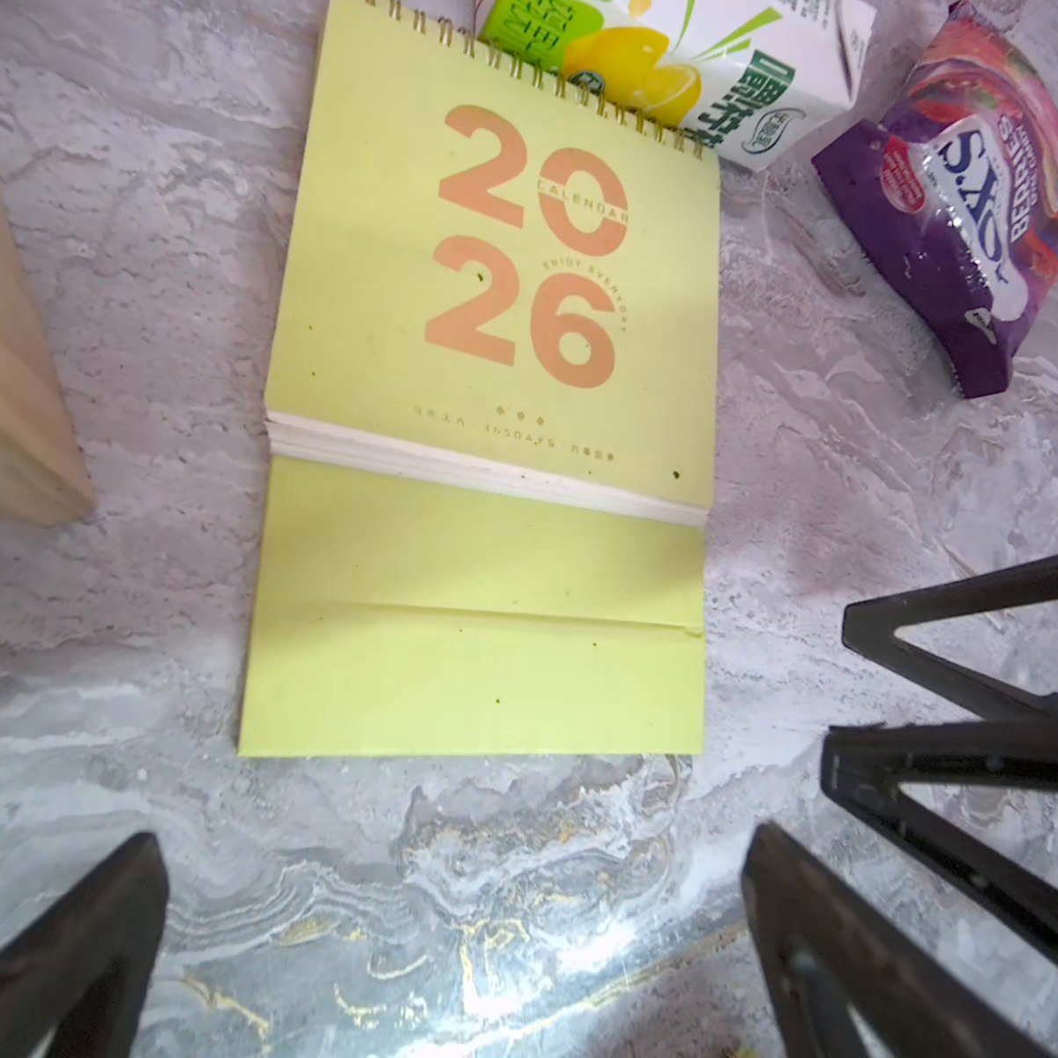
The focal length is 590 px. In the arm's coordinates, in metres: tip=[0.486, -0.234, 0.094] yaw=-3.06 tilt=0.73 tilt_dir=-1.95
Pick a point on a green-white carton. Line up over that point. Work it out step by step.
Green-white carton: at (699, 73)
Going straight down, the gripper lands at: (358, 762)
Gap right in the picture ≈ 0.106 m
Gap up in the picture ≈ 0.212 m
Picture right, in the arm's axes = (cos(yaw), sin(yaw)) = (cos(-3.06), sin(-3.06)) = (-0.997, -0.082)
Picture up, in the arm's axes = (-sin(yaw), cos(yaw)) = (0.082, -0.997)
Move = gap right × picture right + gap up × picture up = 0.106 × (-0.997, -0.082) + 0.212 × (0.082, -0.997) = (-0.088, -0.220) m
Goal = tip + move = (0.486, -0.234) + (-0.088, -0.220) = (0.398, -0.454) m
Length of the move = √((-0.088)² + (-0.220)²) = 0.237 m
Lined up before moving (within 0.02 m)? 0.237 ≥ 0.02, so no
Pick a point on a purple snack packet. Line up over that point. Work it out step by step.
Purple snack packet: at (955, 239)
Going straight down, the gripper lands at: (358, 762)
Gap right in the picture ≈ 0.245 m
Gap up in the picture ≈ 0.188 m
Picture right, in the arm's axes = (cos(yaw), sin(yaw)) = (cos(-3.06), sin(-3.06)) = (-0.997, -0.082)
Picture up, in the arm's axes = (-sin(yaw), cos(yaw)) = (0.082, -0.997)
Move = gap right × picture right + gap up × picture up = 0.245 × (-0.997, -0.082) + 0.188 × (0.082, -0.997) = (-0.229, -0.208) m
Goal = tip + move = (0.486, -0.234) + (-0.229, -0.208) = (0.257, -0.442) m
Length of the move = √((-0.229)² + (-0.208)²) = 0.309 m
Lined up before moving (within 0.02 m)? 0.309 ≥ 0.02, so no
